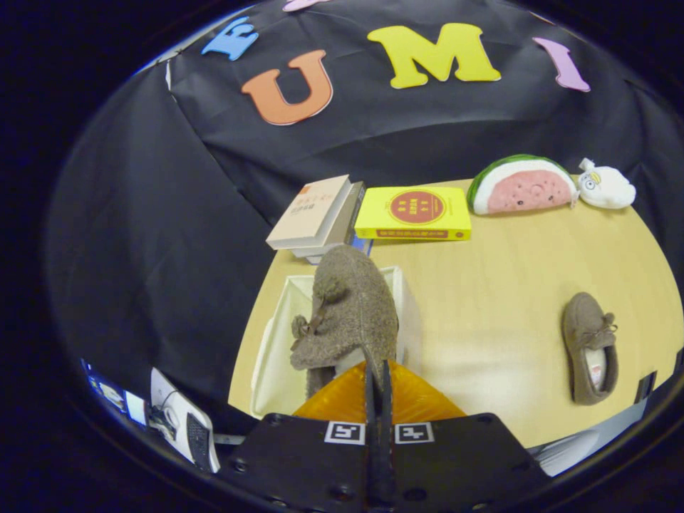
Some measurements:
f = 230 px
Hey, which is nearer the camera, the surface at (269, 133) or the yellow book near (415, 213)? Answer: Looks like the yellow book near (415, 213).
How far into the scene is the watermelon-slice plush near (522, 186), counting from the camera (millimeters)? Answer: 386mm from the camera.
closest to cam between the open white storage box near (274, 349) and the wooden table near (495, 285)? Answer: The open white storage box is nearer the lens.
